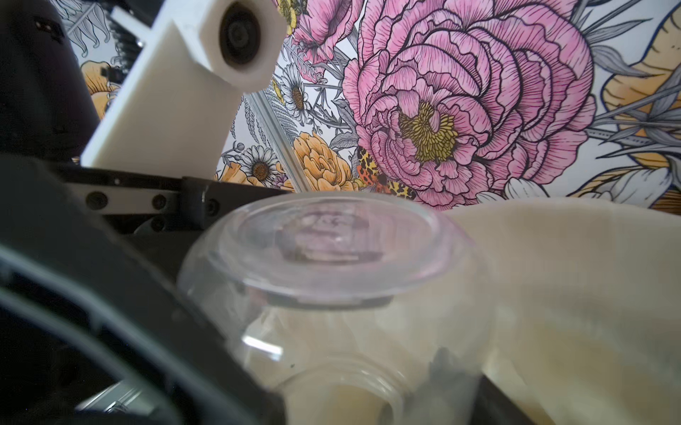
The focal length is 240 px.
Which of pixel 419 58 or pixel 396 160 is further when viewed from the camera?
pixel 396 160

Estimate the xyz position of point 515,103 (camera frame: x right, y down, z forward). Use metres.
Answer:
(0.200, -0.122, 0.262)

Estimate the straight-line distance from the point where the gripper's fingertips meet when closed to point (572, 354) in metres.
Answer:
0.201

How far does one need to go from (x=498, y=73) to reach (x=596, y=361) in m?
0.259

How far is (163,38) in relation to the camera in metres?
0.087

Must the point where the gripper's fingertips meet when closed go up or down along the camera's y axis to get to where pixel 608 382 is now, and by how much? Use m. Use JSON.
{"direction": "down", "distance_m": 0.050}

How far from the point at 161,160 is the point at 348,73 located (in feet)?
1.234

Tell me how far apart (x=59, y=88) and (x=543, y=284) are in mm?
314

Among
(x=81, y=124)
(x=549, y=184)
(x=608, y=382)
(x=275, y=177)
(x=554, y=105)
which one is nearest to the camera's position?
(x=81, y=124)

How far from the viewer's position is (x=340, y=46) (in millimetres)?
386

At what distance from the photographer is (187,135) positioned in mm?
111

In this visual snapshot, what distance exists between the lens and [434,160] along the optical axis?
378 millimetres

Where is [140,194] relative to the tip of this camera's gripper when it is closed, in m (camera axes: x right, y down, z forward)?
(-0.082, -0.062, 0.005)

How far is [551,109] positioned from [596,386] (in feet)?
0.767

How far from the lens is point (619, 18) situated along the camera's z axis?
0.188 metres

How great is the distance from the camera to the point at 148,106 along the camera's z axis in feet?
0.310

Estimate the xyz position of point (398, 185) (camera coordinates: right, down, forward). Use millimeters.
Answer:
(125, -67, 469)

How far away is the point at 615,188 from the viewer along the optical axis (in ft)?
0.797

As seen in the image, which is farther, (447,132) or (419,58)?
(447,132)

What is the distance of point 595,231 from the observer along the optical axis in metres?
0.136

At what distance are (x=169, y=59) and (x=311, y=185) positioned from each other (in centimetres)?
66.3

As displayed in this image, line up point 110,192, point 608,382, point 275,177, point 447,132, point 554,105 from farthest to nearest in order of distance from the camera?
point 275,177
point 447,132
point 554,105
point 608,382
point 110,192

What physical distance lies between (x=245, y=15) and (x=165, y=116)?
0.051m

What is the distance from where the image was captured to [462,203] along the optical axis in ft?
1.271

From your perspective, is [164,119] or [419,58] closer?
[164,119]

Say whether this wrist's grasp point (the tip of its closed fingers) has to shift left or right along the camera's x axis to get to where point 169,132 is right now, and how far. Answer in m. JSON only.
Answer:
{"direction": "left", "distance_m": 0.073}

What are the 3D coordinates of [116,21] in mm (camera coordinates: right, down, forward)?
(-81, -70, 89)
